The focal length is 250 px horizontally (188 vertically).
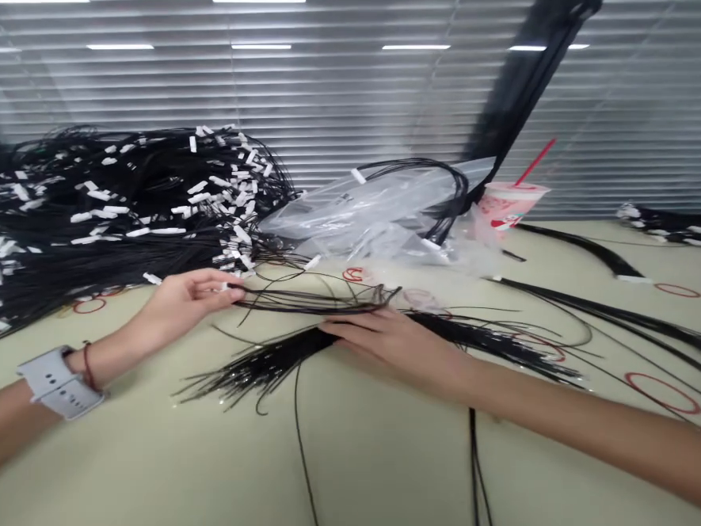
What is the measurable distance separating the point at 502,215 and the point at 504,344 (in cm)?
34.0

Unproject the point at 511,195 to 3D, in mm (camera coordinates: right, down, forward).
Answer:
(258, -154, 523)

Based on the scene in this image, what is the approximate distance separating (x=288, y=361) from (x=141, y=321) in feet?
0.471

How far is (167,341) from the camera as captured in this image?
16.8cm

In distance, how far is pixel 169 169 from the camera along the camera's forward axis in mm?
324

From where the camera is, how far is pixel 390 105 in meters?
0.688

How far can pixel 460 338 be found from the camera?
316 mm

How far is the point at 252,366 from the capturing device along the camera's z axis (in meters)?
0.225

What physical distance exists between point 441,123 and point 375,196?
54.5 centimetres

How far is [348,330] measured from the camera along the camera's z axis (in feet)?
0.814

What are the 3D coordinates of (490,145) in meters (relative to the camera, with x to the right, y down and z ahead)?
(0.263, -0.313, 0.596)

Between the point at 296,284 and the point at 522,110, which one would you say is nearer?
the point at 296,284

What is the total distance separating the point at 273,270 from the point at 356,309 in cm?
20.4

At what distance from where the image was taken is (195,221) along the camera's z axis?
0.304 meters

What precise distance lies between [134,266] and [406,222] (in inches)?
16.19

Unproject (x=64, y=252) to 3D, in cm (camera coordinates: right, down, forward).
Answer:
(-37.1, -1.7, 23.3)

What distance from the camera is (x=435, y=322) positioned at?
12.81 inches

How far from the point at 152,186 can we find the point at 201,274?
0.789 feet

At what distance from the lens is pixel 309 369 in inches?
9.30
